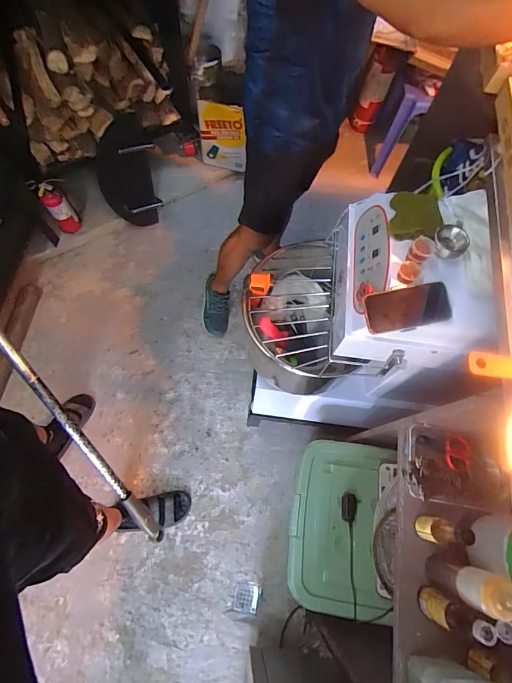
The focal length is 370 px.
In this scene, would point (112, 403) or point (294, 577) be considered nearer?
point (294, 577)

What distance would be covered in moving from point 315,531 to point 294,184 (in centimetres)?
102.9

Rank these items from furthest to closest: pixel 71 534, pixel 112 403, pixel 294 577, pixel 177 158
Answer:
pixel 177 158
pixel 112 403
pixel 294 577
pixel 71 534

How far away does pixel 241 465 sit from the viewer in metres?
1.469

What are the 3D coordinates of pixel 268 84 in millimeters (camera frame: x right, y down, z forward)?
(31, -629, 908)

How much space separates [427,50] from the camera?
143.1 cm

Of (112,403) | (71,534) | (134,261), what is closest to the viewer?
(71,534)

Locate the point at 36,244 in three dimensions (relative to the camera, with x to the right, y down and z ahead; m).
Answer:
(-0.967, -0.428, 1.625)

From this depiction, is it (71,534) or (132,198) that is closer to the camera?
(71,534)

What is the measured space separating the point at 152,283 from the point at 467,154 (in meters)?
1.303

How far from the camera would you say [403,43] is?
142.3 cm

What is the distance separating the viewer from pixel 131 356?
160.8cm

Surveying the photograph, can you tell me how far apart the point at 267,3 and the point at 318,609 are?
1.458 m

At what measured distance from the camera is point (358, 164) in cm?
201.2

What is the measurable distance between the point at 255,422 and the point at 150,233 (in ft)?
3.383

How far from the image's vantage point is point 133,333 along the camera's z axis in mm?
1637

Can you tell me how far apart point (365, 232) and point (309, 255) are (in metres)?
0.222

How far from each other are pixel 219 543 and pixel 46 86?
1724 millimetres

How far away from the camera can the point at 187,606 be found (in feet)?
4.296

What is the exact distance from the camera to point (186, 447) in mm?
1490

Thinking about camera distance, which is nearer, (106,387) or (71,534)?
(71,534)

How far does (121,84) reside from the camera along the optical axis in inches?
57.40

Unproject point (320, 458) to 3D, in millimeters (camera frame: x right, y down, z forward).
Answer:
(195, 357, 1127)
